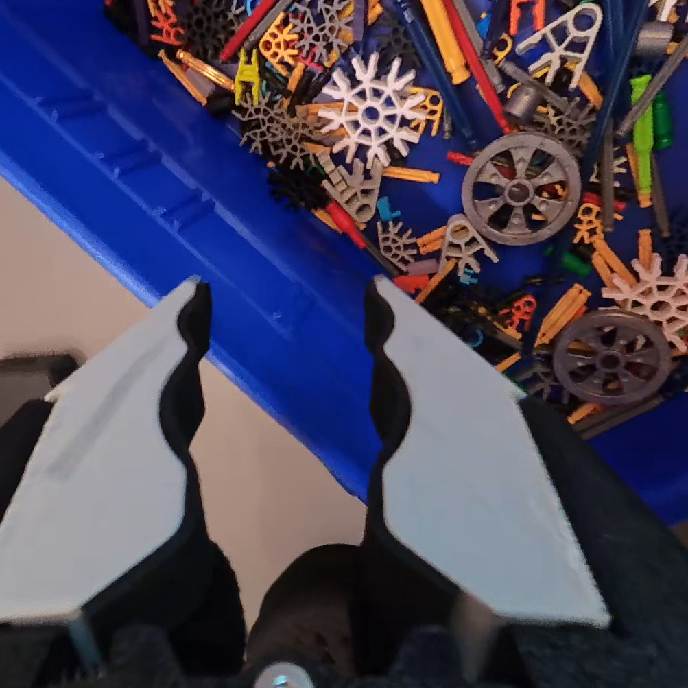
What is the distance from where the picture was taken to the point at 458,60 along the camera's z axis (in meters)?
0.182

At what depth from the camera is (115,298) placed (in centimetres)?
26.8

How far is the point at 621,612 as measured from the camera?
65mm

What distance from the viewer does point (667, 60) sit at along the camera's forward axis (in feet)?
0.582

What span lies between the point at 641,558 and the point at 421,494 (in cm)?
2.7

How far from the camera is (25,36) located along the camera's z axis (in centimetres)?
16.3

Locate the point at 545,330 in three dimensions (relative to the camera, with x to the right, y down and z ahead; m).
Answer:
(0.078, -0.005, 0.225)

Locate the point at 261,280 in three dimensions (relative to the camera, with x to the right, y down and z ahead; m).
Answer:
(-0.028, -0.020, 0.176)

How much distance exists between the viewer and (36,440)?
81mm

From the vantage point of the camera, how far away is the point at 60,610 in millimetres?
59

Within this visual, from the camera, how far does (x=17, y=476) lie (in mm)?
75

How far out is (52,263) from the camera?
26.7 cm

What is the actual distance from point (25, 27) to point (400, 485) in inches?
7.24

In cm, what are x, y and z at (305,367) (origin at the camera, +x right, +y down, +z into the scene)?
(-1.3, 0.7, 16.7)
